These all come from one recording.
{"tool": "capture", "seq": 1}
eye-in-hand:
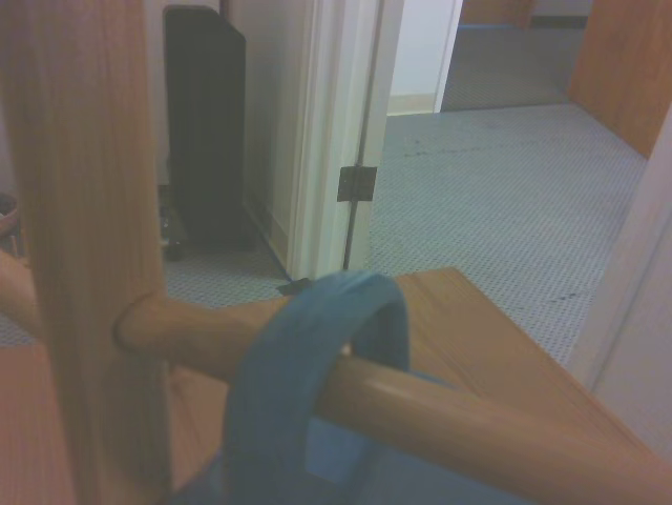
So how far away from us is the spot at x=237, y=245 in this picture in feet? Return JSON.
{"answer_ft": 6.7}
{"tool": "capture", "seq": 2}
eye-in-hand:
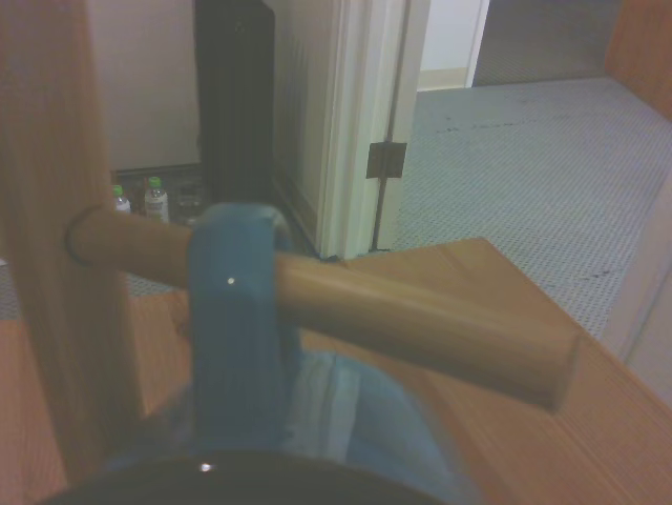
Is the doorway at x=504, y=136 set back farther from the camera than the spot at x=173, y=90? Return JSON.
{"answer": true}
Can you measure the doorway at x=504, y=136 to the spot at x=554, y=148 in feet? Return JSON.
{"answer_ft": 0.7}
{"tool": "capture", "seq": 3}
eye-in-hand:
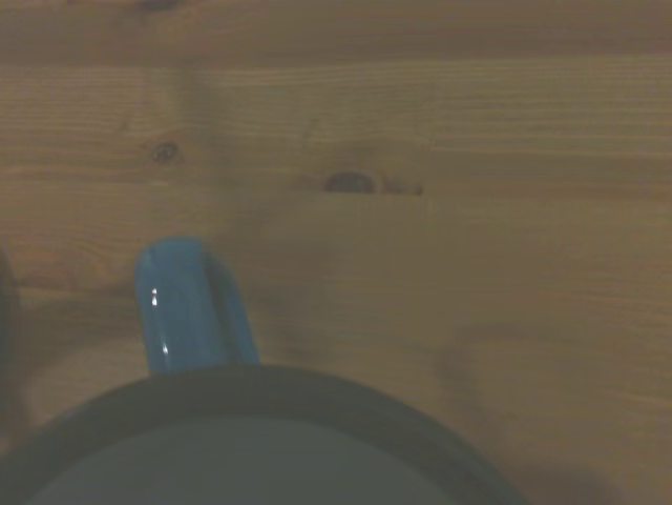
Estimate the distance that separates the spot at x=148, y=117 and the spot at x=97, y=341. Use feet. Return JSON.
{"answer_ft": 0.3}
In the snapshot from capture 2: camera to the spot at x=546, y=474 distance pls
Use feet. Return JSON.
{"answer_ft": 1.2}
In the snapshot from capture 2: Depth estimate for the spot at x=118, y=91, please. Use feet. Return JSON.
{"answer_ft": 6.8}
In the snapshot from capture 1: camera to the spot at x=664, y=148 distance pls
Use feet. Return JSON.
{"answer_ft": 2.2}
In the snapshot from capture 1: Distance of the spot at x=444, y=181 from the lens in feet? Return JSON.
{"answer_ft": 8.5}
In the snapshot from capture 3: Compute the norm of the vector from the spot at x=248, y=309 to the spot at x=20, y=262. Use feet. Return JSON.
{"answer_ft": 0.3}
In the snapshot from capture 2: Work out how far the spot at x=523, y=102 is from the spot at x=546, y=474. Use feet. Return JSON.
{"answer_ft": 9.8}
